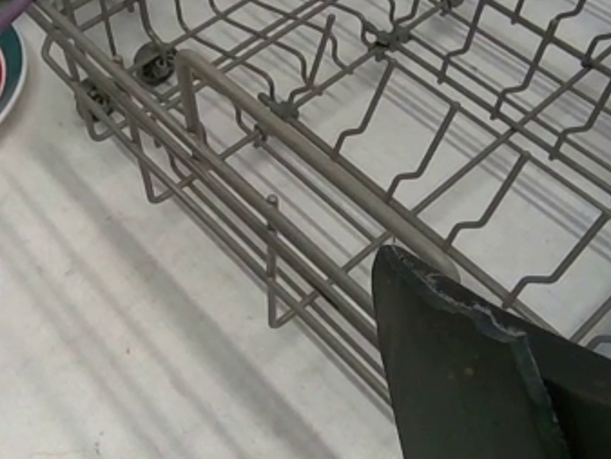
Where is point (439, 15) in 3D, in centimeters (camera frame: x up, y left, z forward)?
(16.5, -10.2, 55.5)

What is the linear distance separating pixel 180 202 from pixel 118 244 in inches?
1.97

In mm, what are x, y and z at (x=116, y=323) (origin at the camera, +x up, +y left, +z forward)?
(-56, 113, 419)

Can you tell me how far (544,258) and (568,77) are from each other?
15.1cm

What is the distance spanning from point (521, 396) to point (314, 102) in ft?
1.43

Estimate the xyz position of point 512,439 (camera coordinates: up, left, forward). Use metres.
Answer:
(-0.025, -0.024, 0.090)

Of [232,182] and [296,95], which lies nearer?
[232,182]

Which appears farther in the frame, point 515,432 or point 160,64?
point 160,64

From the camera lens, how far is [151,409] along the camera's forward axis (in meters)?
0.39

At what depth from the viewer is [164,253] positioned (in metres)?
0.45

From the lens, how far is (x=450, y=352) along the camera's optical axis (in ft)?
0.36

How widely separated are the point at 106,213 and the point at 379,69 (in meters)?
0.23

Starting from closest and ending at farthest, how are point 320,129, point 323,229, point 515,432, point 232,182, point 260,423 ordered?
point 515,432, point 232,182, point 260,423, point 323,229, point 320,129

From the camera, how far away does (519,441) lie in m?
0.09

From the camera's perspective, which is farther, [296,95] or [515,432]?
[296,95]

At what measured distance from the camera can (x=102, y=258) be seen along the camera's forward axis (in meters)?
0.44

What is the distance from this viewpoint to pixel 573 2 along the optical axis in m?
0.57

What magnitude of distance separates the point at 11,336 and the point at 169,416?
0.11m

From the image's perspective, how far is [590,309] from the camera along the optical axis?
1.426 ft

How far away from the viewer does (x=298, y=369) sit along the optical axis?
41.2 centimetres

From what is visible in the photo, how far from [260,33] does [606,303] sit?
0.30 metres

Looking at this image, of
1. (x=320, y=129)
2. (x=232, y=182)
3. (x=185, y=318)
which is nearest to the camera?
(x=232, y=182)

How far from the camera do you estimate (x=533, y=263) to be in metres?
0.45
